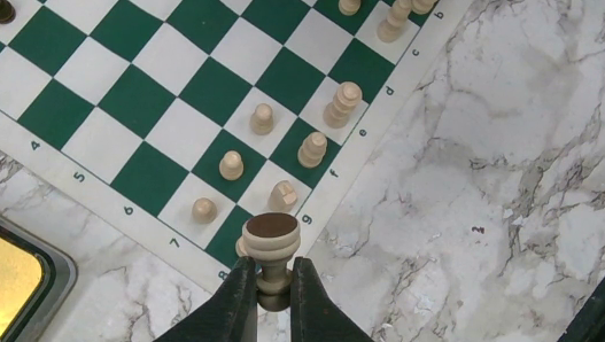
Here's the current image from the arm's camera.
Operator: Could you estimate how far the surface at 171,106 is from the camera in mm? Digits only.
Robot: 336
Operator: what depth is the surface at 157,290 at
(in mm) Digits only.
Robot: 310
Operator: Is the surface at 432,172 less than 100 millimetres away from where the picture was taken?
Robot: No.
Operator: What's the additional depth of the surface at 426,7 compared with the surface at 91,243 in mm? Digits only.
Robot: 62
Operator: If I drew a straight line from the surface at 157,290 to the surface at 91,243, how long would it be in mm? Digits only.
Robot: 52
